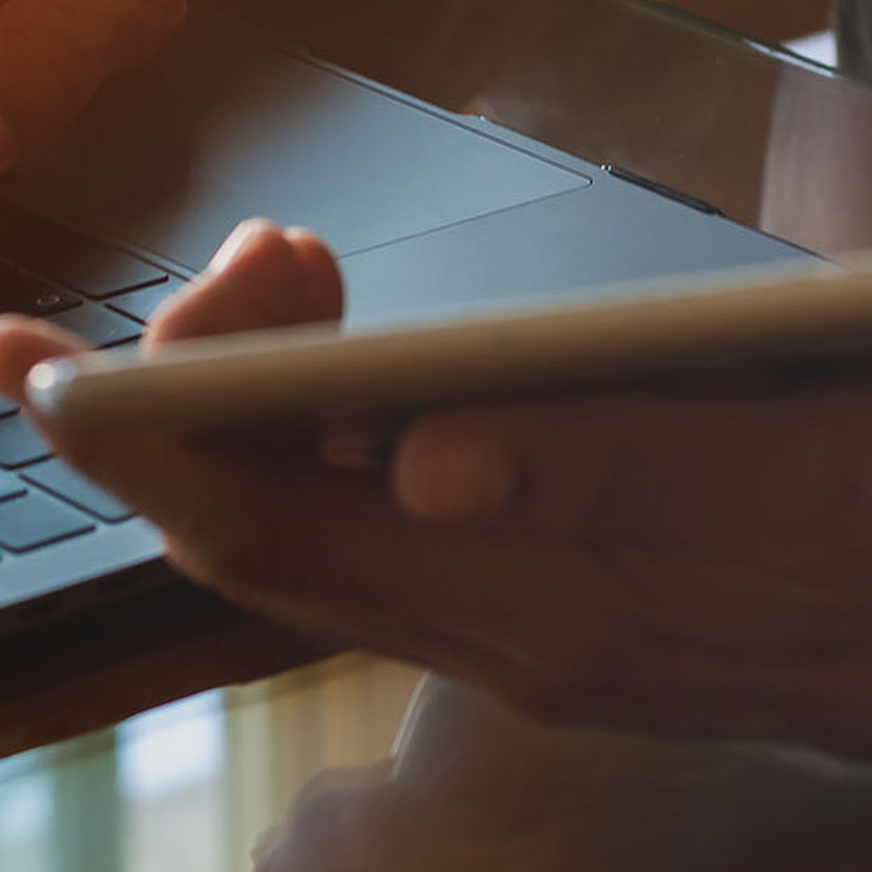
[request] Check the length of the laptop trackpad. [cm]
[reply] 14.8 centimetres
